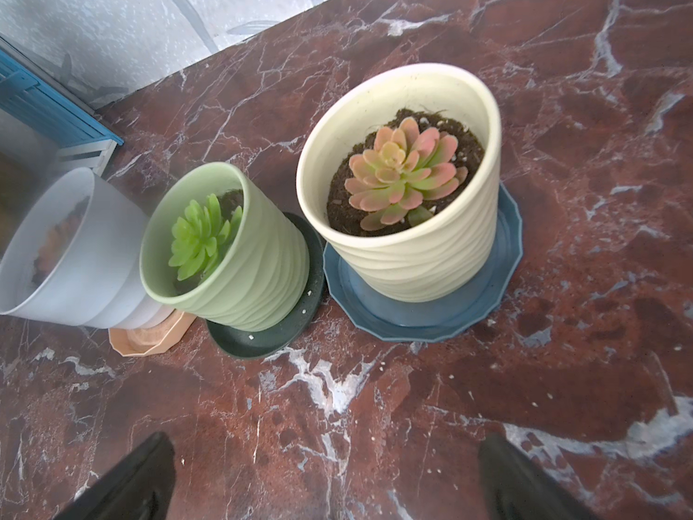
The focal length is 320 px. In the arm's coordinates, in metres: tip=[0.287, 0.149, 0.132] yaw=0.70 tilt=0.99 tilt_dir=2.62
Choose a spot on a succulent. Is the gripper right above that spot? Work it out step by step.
Succulent: pixel (405, 173)
Going straight down, the gripper lands at: (418, 436)
Gap right in the picture ≈ 0.026 m (as if seen from straight overhead; perspective puts the point's pixel left of the landing spot)
Gap up in the picture ≈ 0.117 m
Picture right, in the arm's axes = (cos(yaw), sin(yaw)) = (cos(0.70), sin(0.70)) = (0.765, 0.644)
Picture up, in the arm's axes = (-sin(yaw), cos(yaw)) = (-0.644, 0.765)
Move = gap right * picture right + gap up * picture up = 0.026 * (0.765, 0.644) + 0.117 * (-0.644, 0.765) = (-0.055, 0.106) m
Goal = tip + move = (0.287, 0.149) + (-0.055, 0.106) = (0.232, 0.255) m
Distance to move = sqrt((-0.055)^2 + 0.106^2) = 0.119 m
Lined up (within 0.02 m)? 0.119 >= 0.02, so no
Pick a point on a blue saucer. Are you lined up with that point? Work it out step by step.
Blue saucer: pixel (396, 321)
Going straight down, the gripper lands at: (418, 436)
Gap right in the picture ≈ -0.007 m
Gap up in the picture ≈ 0.068 m
Picture right, in the arm's axes = (cos(yaw), sin(yaw)) = (cos(0.70), sin(0.70)) = (0.765, 0.644)
Picture up, in the arm's axes = (-sin(yaw), cos(yaw)) = (-0.644, 0.765)
Move = gap right * picture right + gap up * picture up = -0.007 * (0.765, 0.644) + 0.068 * (-0.644, 0.765) = (-0.049, 0.048) m
Goal = tip + move = (0.287, 0.149) + (-0.049, 0.048) = (0.238, 0.197) m
Distance to move = sqrt((-0.049)^2 + 0.048^2) = 0.069 m
Lined up (within 0.02 m)? 0.069 >= 0.02, so no
